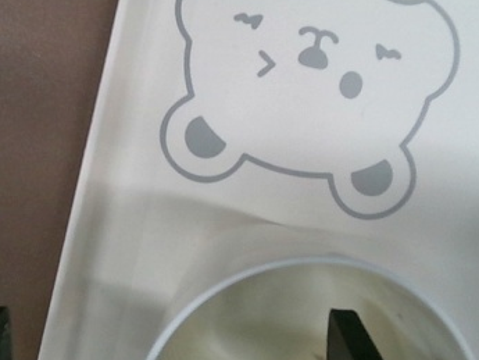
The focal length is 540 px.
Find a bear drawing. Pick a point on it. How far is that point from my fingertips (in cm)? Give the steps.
Where the fingertips would meet: pixel (169, 339), depth: about 16.4 cm
Bear drawing: pixel (310, 82), depth: about 19.3 cm
Ahead = object depth - fingertip depth = 19.3 - 16.4 = 2.9 cm
Right of the fingertips: about 4.9 cm
Down from the fingertips: about -8.1 cm
Straight-line distance = sqrt(ahead^2 + right^2 + down^2) = sqrt(2.9^2 + 4.9^2 + (-8.1)^2) = 9.9 cm
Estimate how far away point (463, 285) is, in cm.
19.8
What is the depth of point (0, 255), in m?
0.195
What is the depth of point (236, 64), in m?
0.192
